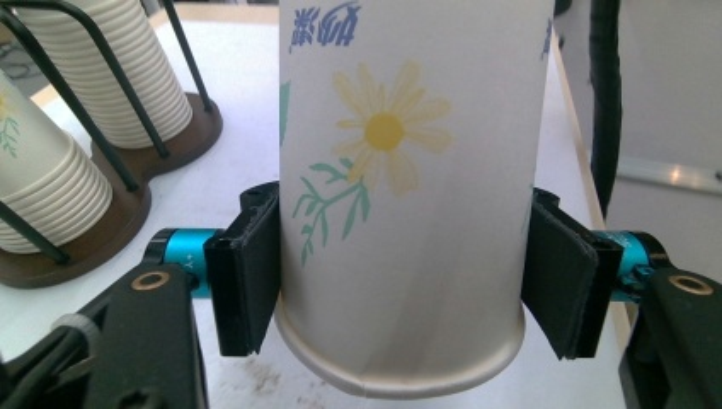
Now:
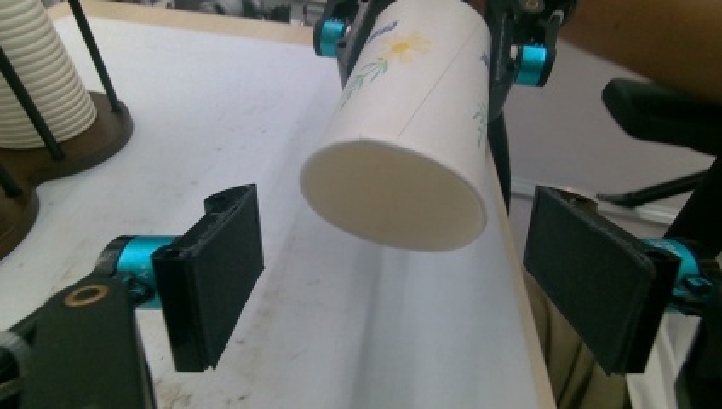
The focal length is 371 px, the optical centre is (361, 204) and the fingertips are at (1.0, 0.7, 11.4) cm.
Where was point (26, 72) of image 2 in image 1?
[138, 82]
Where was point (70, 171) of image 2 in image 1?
[174, 166]
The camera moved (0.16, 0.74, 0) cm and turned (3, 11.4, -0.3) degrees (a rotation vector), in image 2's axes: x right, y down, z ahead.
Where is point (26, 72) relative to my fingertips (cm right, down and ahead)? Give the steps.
In image 1: (138, 82)
Lens distortion: small
Corrected for the turn = (138, 82) rotated by (-3, -11.4, 0.3) degrees = (28, 84)
Shift in y = 84 - 72 = 12 px
Pixels from centre = 84 - 204 = -120 px
Depth = (focal length * move down - pixels from centre * move ahead) / shift = (371 * 0.74 - (-120) * 0) / 12 = (274.54 - 0) / 12 = 274.54 / 12 = 22.9 cm
Right of the camera: about -20.9 cm
Down from the camera: about -8.2 cm
From the fingertips = (right, down, depth) - fingertips = (-20.9, -8.2, 22.9) - (1.0, 0.7, 11.4) = (-21.9, -8.9, 11.5) cm
If I closed now, would that point be between the fingertips? no
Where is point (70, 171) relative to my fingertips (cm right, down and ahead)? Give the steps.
In image 1: (174, 166)
Lens distortion: small
Corrected for the turn = (174, 166) rotated by (-3, -11.4, 0.3) degrees = (71, 180)
Shift in y = 180 - 171 = 9 px, too small to triangulate
Estimated depth: about 26.0 cm
Right of the camera: about -20.6 cm
Down from the camera: about -2.4 cm
From the fingertips = (right, down, depth) - fingertips = (-20.6, -2.4, 26.0) - (1.0, 0.7, 11.4) = (-21.6, -3.1, 14.6) cm
If I closed now, would that point be between the fingertips? no
